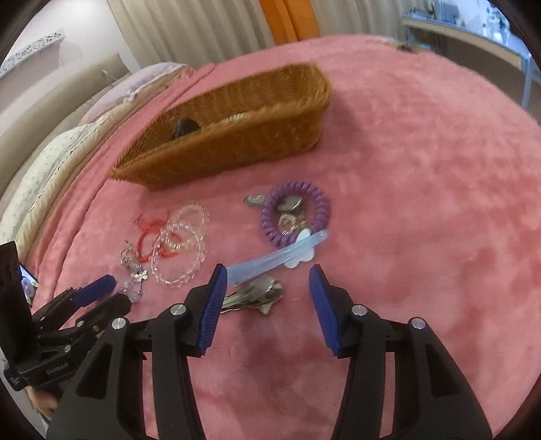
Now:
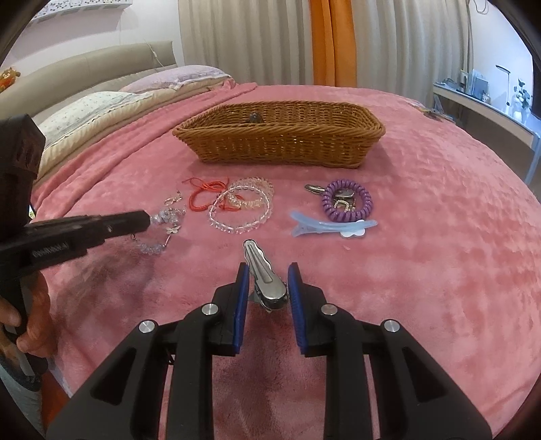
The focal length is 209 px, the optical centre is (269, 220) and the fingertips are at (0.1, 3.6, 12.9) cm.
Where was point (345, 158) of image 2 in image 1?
[292, 143]
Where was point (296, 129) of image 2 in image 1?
[224, 129]
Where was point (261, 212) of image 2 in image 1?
[195, 255]
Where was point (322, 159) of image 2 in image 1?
[265, 153]
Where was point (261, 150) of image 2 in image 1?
[194, 164]
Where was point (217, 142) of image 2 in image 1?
[150, 171]
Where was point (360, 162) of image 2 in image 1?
[313, 141]
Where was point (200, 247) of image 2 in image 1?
[149, 309]
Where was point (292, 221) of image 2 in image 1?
[227, 260]
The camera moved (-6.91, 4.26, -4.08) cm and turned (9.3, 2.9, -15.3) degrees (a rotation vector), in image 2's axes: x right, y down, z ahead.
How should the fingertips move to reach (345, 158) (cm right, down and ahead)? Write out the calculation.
Match in image 1: (292, 143)
Lens distortion: too large to triangulate
Depth ≈ 23.5 cm
Right of the camera ≈ 9.3 cm
Down from the camera ≈ -7.5 cm
Offset = (right, down, depth) - fingertips = (9.3, -7.5, 23.5) - (0.1, 3.6, 12.9) = (9.2, -11.1, 10.6) cm
Between the fingers? no
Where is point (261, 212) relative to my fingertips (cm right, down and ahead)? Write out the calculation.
Match in image 1: (195, 255)
Lens distortion: small
Without the rotation = (195, 255) rotated by (-9.3, -2.9, 15.3) degrees = (169, 268)
Shift in x = 169 - 261 = -92 px
Pixels from centre = 169 - 269 = -100 px
Depth = (focal length * move right - pixels from centre * move ahead) / shift = (209 * (-6.91) - (-100) * (-4.08)) / (-92) = (-1444.19 - 408) / (-92) = -1852.19 / (-92) = 20.1 cm
Right of the camera = (x - centre x) * depth / focal length = (261 - 269) * 20.1 / 209 = -0.8 cm
Down from the camera = (y - centre y) * depth / focal length = (212 - 220) * 20.1 / 209 = -0.8 cm
Offset = (right, down, depth) - fingertips = (-0.8, -0.8, 20.1) - (0.1, 3.6, 12.9) = (-0.9, -4.4, 7.2) cm
Between the fingers? no
